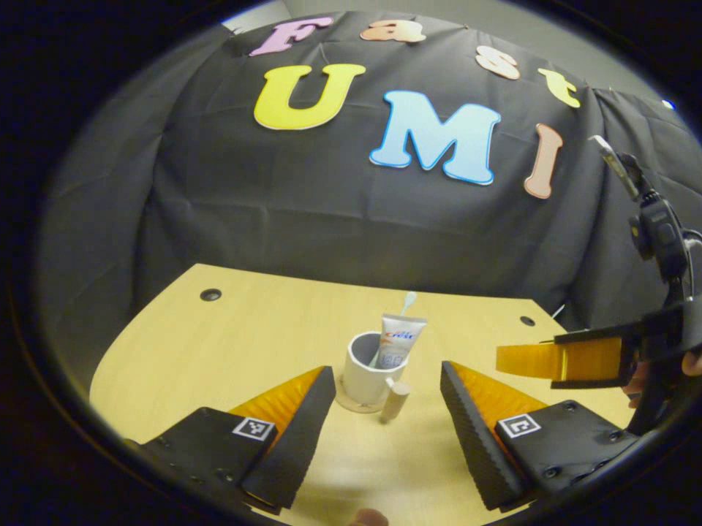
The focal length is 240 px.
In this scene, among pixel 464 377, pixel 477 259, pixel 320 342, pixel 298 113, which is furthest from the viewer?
pixel 477 259

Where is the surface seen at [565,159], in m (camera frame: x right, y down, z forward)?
(0.819, -0.491, 0.537)

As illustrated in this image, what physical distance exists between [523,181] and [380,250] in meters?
0.591

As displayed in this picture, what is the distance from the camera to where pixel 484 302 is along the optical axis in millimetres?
654

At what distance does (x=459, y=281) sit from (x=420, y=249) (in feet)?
0.698

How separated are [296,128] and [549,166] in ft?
2.953

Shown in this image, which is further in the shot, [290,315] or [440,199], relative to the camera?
[440,199]

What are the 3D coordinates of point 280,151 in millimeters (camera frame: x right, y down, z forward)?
(-241, -406, 658)

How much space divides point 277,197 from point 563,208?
1.079m

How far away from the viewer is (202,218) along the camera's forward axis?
28.88 inches

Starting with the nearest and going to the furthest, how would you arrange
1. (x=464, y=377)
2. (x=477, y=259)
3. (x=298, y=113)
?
(x=464, y=377)
(x=298, y=113)
(x=477, y=259)

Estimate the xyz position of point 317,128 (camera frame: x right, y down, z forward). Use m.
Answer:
(-0.124, -0.484, 0.631)

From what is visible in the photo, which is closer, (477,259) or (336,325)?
(336,325)

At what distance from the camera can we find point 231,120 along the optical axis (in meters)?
0.603

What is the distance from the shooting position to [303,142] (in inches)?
25.51

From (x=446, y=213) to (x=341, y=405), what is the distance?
68.1 centimetres

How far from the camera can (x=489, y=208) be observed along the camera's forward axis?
0.674 m

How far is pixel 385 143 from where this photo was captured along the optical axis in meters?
0.637

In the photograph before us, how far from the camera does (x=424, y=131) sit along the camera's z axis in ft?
1.990

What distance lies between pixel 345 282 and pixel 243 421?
74.6 centimetres

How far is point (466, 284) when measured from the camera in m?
0.791

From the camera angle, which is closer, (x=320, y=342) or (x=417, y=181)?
(x=320, y=342)

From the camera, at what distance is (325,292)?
609 millimetres
